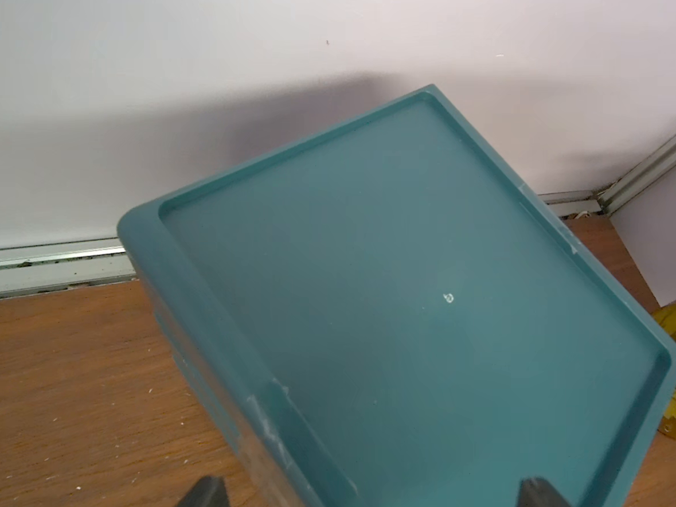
Operator: depth from camera for the spot at (182,118)
Measure in cm.
Robot: approx. 29.0cm
Operator: Is the spot at (360,506) farther from the camera than the spot at (149,493), or is it the other way around?
Robot: the spot at (149,493)
Operator: What is the distance between the camera and the spot at (66,367)? Measure in cm.
Robot: approx. 33.0cm
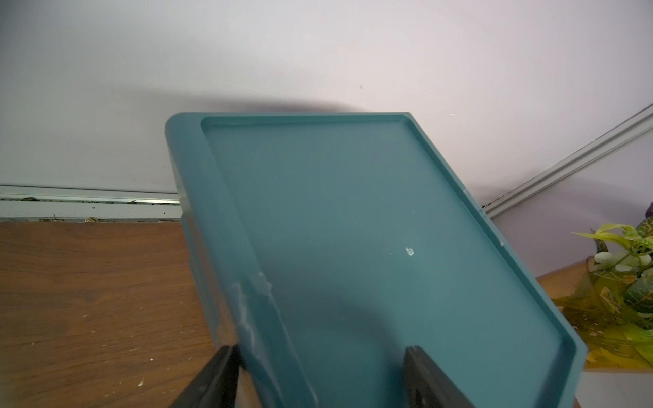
Operator: depth from camera for the spot at (419,317)
Measure in cm.
Robot: approx. 11.4cm
Operator: Is the spot at (417,165) farther from the camera than the spot at (76,300), or is it the other way around?
Robot: the spot at (76,300)
Operator: What is the distance between the camera and the spot at (118,153)? Measure in cm.
Robot: approx. 24.6cm
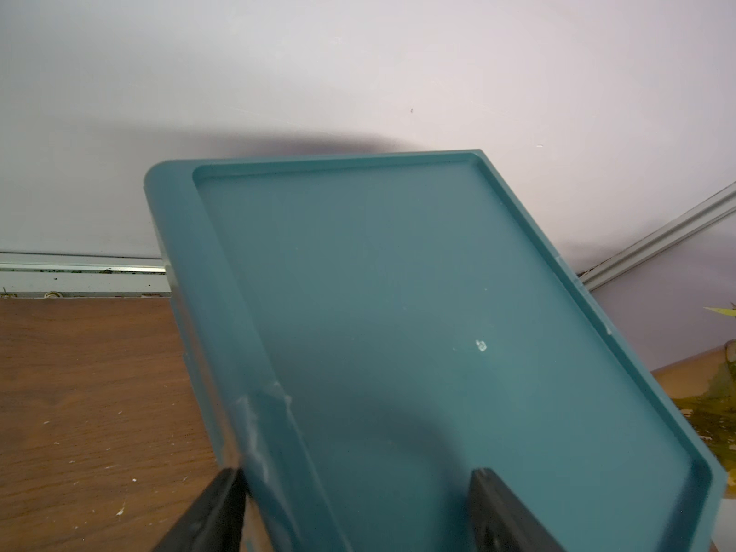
Operator: depth from camera for the spot at (265,453)
Measure in cm.
Robot: approx. 7.4cm
Operator: Is the spot at (282,429) farther from the camera than the spot at (347,327), or is it the other way around?
Robot: the spot at (347,327)
Operator: What is the distance between the camera and the spot at (259,203)? Measure in cm.
Robot: approx. 12.0cm
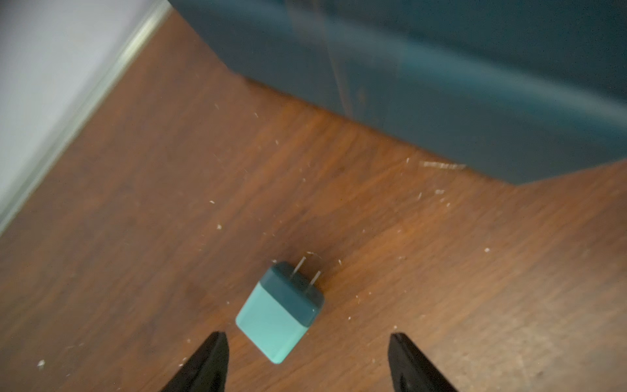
Operator: depth from camera for the spot at (217,338)
Measure in cm.
Robot: approx. 8.7cm
Operator: Is the spot at (342,233) farther from the camera than the spot at (383,59), or is it the other way around?
Robot: the spot at (342,233)
Operator: What is the distance between the camera and the spot at (364,183)? Measure in cm.
Robot: approx. 15.0cm
